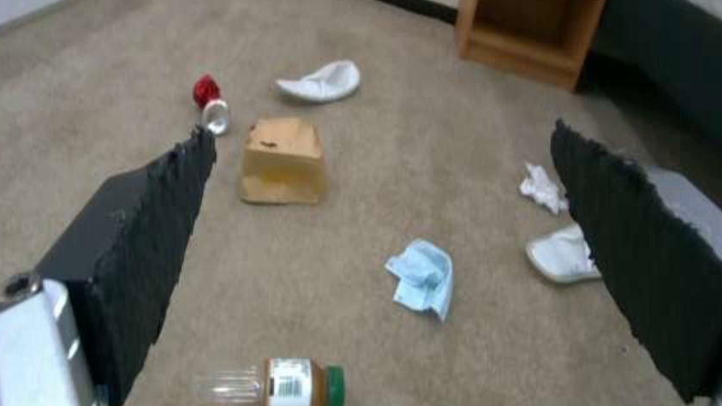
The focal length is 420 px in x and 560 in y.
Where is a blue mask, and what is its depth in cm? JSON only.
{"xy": [422, 275], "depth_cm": 65.8}
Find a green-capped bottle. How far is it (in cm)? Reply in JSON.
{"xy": [283, 387], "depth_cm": 45.3}
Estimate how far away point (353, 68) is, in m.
1.116
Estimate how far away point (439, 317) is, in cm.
61.2
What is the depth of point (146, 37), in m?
1.090
